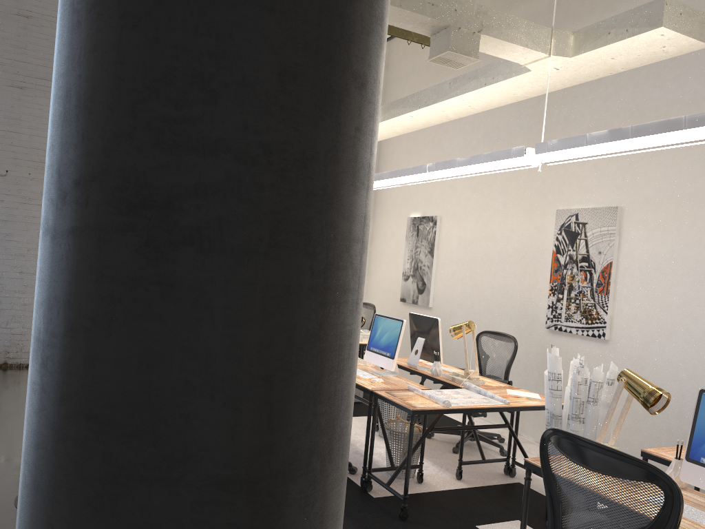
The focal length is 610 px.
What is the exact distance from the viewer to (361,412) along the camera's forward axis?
6.69 metres

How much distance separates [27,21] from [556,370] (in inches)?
281

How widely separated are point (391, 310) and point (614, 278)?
12.7 ft

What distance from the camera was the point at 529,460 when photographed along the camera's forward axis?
9.89 feet

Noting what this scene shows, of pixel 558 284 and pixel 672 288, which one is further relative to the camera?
pixel 558 284

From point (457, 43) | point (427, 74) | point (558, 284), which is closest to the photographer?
point (457, 43)

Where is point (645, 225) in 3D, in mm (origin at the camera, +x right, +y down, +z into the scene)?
(2487, -410, 5182)

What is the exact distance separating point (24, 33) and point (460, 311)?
20.3 ft

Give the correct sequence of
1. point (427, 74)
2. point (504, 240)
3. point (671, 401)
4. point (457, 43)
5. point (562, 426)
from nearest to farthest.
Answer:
1. point (457, 43)
2. point (562, 426)
3. point (671, 401)
4. point (504, 240)
5. point (427, 74)

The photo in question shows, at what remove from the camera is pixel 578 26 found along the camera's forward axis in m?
6.02

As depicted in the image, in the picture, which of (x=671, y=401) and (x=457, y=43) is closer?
(x=457, y=43)

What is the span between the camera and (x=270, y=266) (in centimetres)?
82

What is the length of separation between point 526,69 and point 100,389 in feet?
14.0

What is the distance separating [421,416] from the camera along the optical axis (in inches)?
266

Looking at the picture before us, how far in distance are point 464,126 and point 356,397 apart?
159 inches

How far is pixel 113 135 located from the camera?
0.79 m

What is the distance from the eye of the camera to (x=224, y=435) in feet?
2.63

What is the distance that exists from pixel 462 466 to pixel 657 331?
6.41 ft

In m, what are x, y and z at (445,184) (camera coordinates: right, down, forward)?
(1.19, -1.14, 7.85)

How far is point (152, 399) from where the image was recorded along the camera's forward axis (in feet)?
2.57

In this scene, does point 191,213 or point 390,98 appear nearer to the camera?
point 191,213

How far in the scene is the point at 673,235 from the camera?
4.94m

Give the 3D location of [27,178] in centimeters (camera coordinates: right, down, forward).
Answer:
(-392, -115, 736)
